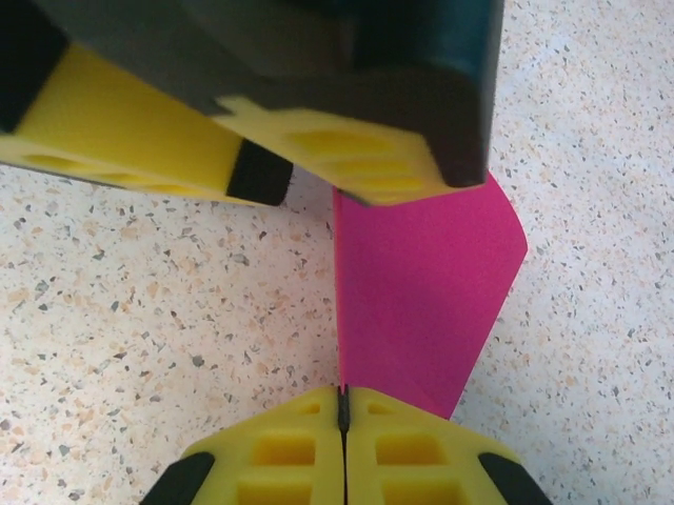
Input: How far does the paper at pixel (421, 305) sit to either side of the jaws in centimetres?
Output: right by 3.1 cm
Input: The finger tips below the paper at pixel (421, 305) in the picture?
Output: yes
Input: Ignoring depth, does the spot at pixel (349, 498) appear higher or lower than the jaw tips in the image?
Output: lower
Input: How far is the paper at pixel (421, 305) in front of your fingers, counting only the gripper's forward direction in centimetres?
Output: ~6.8 cm
